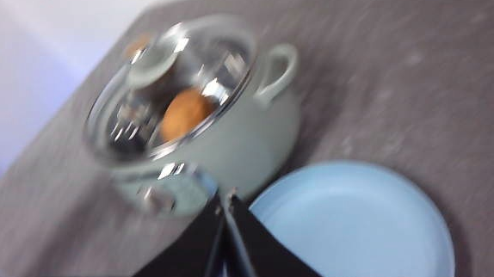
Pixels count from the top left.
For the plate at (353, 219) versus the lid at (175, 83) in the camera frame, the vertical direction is down.
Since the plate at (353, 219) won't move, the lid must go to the right in the image to meet it.
